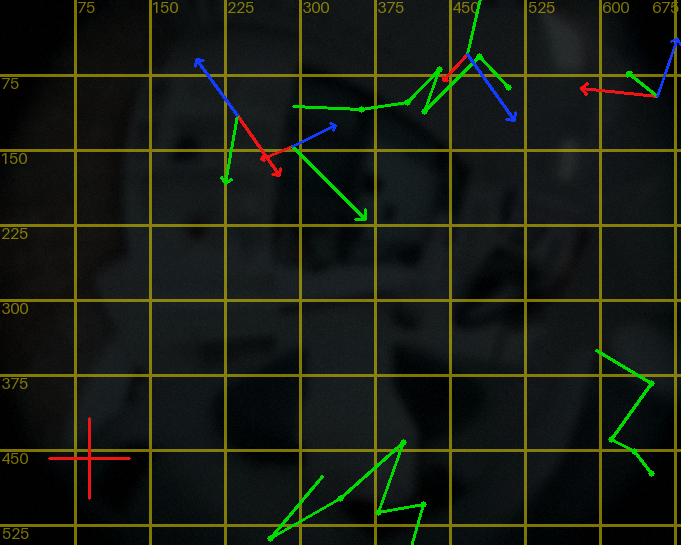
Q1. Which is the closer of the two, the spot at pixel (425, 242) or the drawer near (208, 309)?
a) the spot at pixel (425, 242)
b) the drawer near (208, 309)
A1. b

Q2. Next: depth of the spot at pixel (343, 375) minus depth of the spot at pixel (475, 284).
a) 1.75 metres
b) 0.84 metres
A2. b

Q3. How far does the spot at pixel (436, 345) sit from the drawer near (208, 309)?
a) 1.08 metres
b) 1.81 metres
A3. b

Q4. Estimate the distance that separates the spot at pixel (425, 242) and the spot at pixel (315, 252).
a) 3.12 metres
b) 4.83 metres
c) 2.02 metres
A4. c

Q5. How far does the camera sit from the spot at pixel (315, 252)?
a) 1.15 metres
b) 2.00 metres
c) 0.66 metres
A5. b

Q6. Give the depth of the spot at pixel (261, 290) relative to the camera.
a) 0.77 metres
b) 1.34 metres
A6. a

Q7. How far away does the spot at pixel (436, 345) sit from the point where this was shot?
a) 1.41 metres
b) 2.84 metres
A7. a

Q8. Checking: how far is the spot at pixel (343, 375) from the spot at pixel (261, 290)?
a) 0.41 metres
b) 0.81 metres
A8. b

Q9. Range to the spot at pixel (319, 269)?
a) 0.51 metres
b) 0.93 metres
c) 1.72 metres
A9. c

